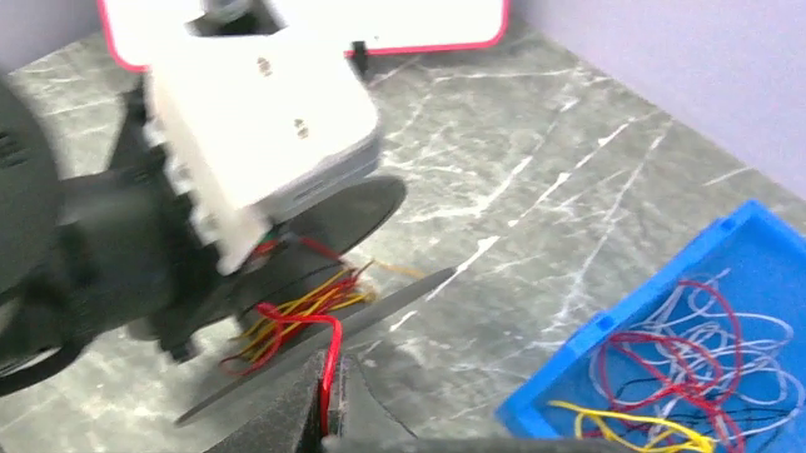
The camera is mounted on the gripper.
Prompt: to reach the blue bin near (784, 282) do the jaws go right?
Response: yes

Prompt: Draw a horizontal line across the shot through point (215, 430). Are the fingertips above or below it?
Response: above

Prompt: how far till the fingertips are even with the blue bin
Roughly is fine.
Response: 188 mm

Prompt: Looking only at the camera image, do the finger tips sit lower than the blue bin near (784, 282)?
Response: yes

